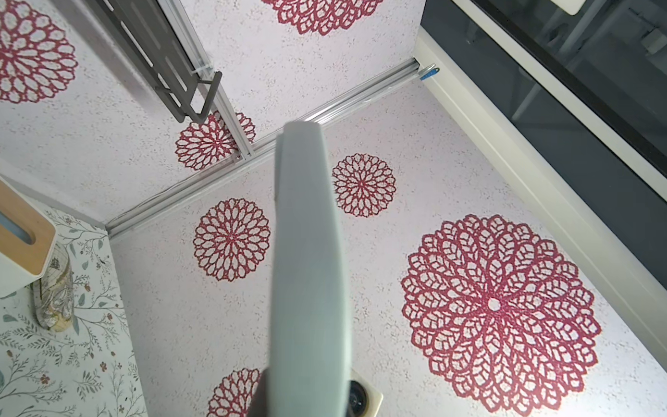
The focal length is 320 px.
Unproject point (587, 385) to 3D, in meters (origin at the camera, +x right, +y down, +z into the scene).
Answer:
(0.482, 0.317, 0.688)

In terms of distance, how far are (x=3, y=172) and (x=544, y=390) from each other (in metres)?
1.109

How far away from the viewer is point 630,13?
1826 mm

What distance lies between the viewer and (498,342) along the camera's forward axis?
0.718m

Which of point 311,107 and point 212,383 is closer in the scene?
point 212,383

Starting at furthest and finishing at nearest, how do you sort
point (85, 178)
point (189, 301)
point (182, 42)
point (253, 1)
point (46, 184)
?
point (189, 301) → point (85, 178) → point (46, 184) → point (253, 1) → point (182, 42)

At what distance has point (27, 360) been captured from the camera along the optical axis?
0.427 metres

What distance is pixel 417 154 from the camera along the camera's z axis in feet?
2.849

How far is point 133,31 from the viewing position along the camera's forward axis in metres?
0.379

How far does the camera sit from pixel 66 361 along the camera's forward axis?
0.492 meters

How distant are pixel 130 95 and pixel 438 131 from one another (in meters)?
0.730

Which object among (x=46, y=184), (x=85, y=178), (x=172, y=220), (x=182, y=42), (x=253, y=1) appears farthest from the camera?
(x=172, y=220)

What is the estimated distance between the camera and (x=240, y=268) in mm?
794

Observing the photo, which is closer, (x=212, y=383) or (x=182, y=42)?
(x=182, y=42)

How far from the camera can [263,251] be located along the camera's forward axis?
806mm

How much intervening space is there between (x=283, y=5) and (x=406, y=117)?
0.445 m

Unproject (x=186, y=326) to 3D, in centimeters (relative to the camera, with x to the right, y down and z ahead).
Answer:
(-36.0, 26.7, 75.3)

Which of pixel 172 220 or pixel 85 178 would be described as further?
pixel 172 220

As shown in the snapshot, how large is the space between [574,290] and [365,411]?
83.5 cm

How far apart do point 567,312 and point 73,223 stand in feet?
3.503

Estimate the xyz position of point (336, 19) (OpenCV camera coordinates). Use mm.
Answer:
(2, -378, 686)

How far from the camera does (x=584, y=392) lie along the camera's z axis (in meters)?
0.685

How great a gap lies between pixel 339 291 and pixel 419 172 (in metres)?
0.826
